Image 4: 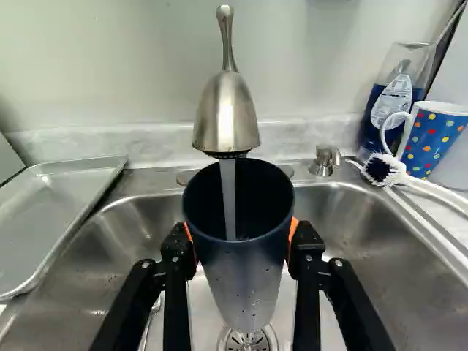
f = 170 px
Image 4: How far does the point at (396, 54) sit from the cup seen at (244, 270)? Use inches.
19.2 in
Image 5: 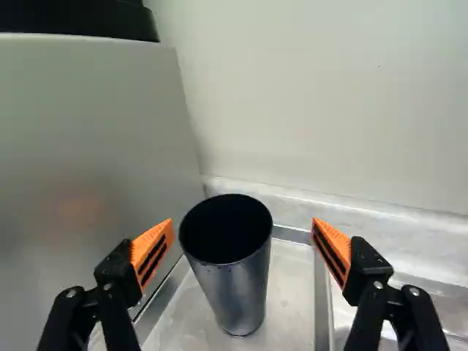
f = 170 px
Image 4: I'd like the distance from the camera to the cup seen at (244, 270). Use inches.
4.0 in
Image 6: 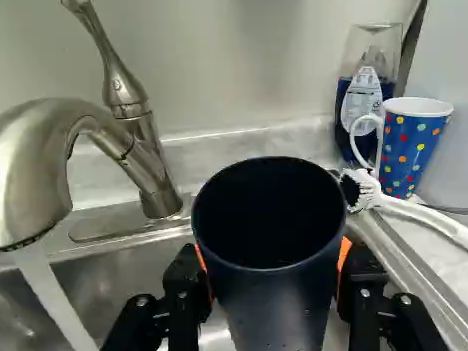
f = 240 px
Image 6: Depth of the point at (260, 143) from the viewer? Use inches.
17.2 in
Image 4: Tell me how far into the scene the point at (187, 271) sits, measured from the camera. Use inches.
5.0 in
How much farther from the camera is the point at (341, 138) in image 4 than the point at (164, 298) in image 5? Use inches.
7.6 in
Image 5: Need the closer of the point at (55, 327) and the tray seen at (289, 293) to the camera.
the point at (55, 327)
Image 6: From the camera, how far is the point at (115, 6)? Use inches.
13.7 in
